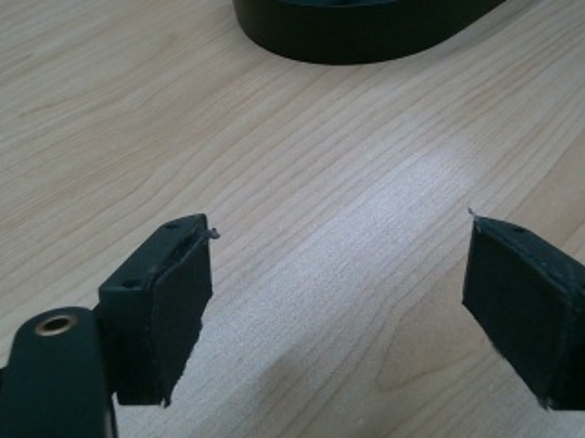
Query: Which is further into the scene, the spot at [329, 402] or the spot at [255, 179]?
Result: the spot at [255, 179]
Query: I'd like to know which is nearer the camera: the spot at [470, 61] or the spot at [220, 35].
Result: the spot at [470, 61]
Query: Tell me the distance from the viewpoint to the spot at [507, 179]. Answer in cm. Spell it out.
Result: fifteen centimetres
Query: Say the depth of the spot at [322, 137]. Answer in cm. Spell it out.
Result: eighteen centimetres
